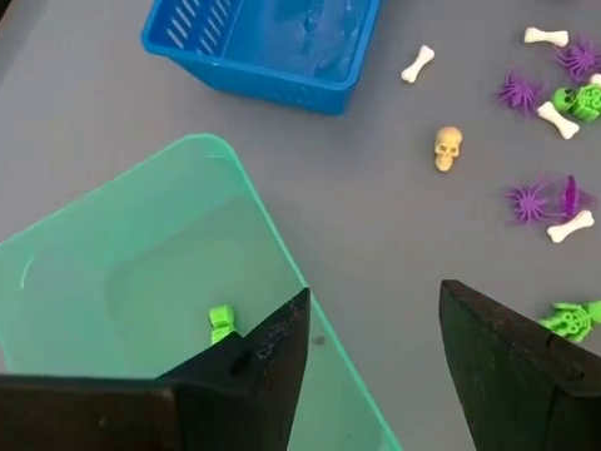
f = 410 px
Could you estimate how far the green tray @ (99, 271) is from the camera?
About 0.244 m
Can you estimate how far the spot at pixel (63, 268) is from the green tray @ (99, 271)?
About 0.019 m
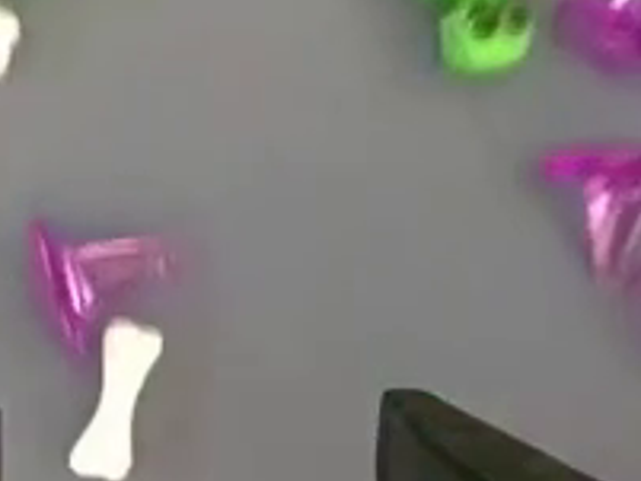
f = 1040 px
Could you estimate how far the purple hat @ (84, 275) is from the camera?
About 0.157 m
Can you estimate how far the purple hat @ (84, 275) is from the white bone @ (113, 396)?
About 0.020 m
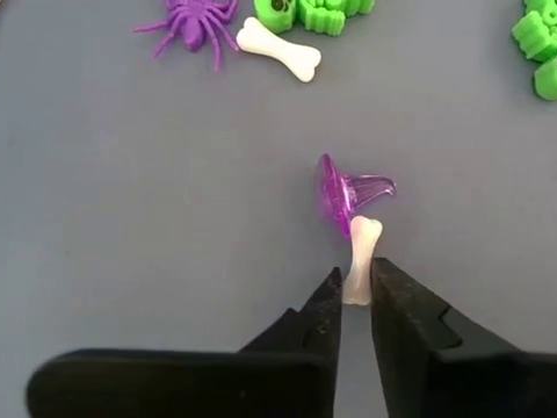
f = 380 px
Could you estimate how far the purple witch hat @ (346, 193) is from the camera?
About 0.105 m
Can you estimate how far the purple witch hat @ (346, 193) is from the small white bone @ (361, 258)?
About 0.019 m
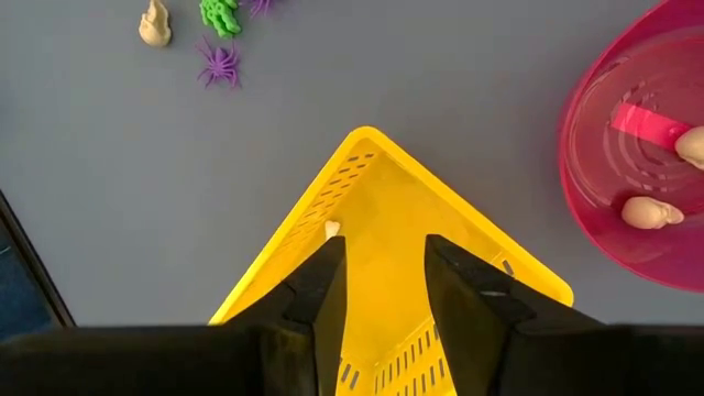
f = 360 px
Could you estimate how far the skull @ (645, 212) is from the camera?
About 0.163 m
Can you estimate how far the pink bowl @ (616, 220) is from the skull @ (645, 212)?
About 0.012 m
